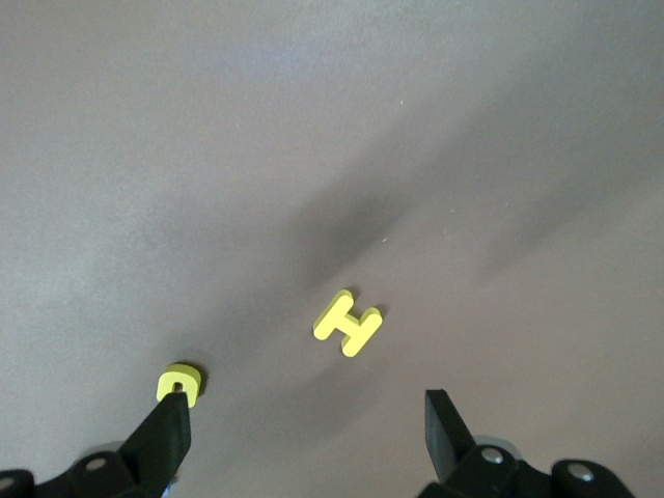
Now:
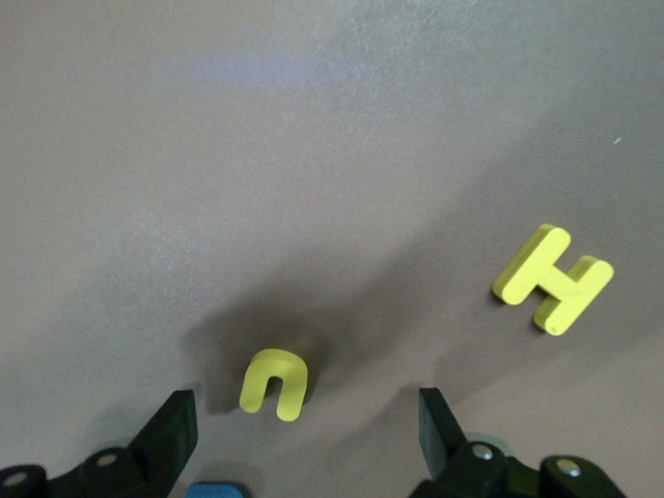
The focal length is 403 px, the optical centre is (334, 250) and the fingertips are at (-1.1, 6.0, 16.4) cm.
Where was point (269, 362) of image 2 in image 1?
[175, 374]
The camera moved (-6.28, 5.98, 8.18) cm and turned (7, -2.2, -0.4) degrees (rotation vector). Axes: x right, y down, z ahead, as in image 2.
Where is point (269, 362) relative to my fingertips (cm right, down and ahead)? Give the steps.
In image 1: (175, 374)
Lens distortion: small
With the camera's turn undone = (175, 374) rotated by (-7, 2.2, 0.4) degrees = (185, 427)
Parallax in x = 185 - 269 = -84 px
Pixels from centre = 185 - 334 = -149 px
Depth = (focal length · move right - pixels from centre · move ahead) / parallax = (403 · (-6.28) - (-149) · 8.18) / (-84) = (-2530.84 - (-1218.82)) / (-84) = -1312.02 / (-84) = 15.6 cm
Right of the camera = (x - centre x) · depth / focal length = (269 - 334) · 15.6 / 403 = -2.5 cm
Down from the camera = (y - centre y) · depth / focal length = (362 - 250) · 15.6 / 403 = 4.3 cm
From the fingertips = (right, down, depth) - fingertips = (-2.5, 4.3, 15.6) - (-1.1, 6.0, 16.4) = (-1.4, -1.7, -0.8) cm
Between the fingers? maybe
